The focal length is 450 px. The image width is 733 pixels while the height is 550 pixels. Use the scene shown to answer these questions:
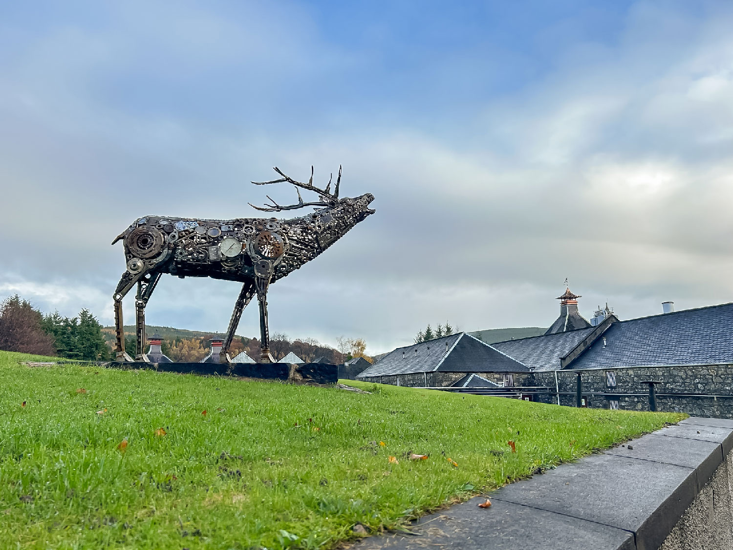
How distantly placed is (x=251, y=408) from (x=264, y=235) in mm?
6019

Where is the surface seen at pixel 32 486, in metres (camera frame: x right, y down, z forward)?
(-2.09, 1.32, 2.81)

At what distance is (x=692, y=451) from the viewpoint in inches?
204

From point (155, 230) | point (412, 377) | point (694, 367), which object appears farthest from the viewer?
point (412, 377)

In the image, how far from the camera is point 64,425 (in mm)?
4234

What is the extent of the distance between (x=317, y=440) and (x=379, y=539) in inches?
102

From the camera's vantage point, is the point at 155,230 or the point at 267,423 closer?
the point at 267,423

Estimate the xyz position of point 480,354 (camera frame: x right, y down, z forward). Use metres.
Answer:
(8.90, 6.18, 35.03)

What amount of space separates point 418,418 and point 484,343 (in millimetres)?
31096

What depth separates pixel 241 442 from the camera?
422 centimetres

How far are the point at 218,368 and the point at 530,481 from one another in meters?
8.98

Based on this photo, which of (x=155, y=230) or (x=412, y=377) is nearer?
(x=155, y=230)

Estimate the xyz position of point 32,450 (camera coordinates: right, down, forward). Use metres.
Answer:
(-2.61, 1.37, 3.50)

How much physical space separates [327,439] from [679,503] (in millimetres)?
3133

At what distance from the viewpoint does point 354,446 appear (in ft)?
15.4

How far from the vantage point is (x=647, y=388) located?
28.8 metres

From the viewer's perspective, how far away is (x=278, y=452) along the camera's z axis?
408cm

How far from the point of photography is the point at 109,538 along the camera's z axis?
2229 mm

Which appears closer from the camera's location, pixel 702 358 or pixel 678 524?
pixel 678 524

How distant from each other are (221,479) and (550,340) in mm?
41014

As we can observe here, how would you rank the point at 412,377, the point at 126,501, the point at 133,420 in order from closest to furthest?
1. the point at 126,501
2. the point at 133,420
3. the point at 412,377

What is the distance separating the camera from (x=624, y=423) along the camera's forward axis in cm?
771

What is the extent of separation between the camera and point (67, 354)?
40656mm
